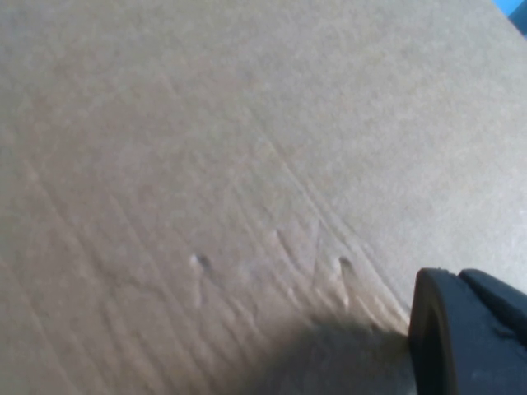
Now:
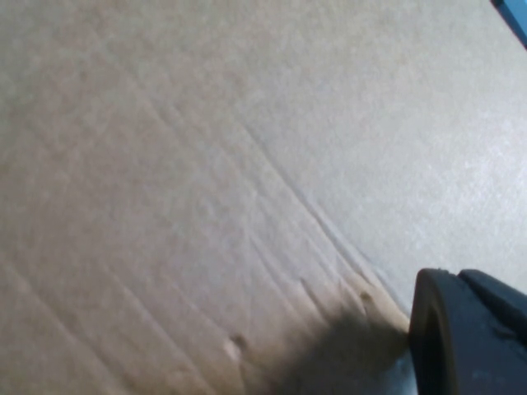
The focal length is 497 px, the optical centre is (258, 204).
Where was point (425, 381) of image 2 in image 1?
on the gripper
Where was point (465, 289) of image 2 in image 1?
on the gripper
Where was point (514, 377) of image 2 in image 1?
on the gripper
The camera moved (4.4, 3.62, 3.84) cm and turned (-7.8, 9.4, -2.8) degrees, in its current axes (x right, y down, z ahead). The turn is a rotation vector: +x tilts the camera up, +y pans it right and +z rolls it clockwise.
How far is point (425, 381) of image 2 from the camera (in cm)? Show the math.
Same point in image 1: it moves with the camera, so can't triangulate
Depth by eye ≈ 10.4 cm
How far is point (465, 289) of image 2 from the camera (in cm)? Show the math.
Same point in image 1: it moves with the camera, so can't triangulate
Depth by eye ≈ 10.5 cm
